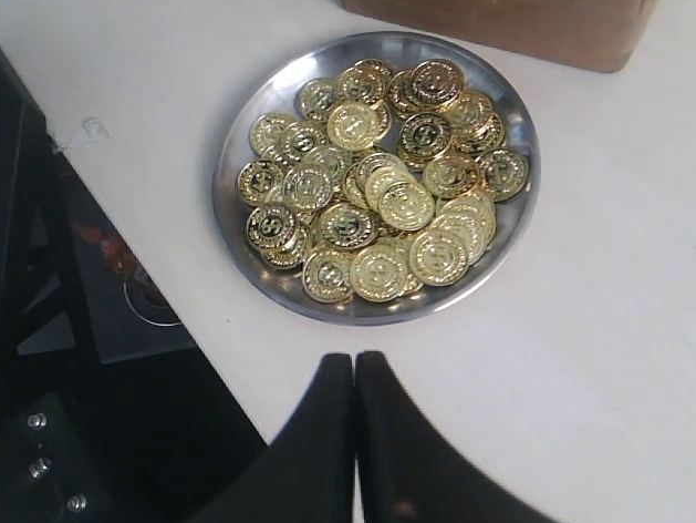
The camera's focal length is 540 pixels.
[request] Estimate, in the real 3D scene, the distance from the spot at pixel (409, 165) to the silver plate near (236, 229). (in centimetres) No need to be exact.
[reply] 12
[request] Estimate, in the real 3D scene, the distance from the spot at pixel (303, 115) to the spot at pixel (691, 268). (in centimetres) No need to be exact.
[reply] 25
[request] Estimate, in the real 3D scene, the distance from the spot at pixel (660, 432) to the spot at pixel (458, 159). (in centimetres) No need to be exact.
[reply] 18
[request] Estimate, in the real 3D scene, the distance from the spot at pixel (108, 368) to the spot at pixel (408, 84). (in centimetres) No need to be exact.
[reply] 40
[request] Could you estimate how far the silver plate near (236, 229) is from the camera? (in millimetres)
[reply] 347
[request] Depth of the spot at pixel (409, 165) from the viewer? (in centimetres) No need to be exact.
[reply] 35
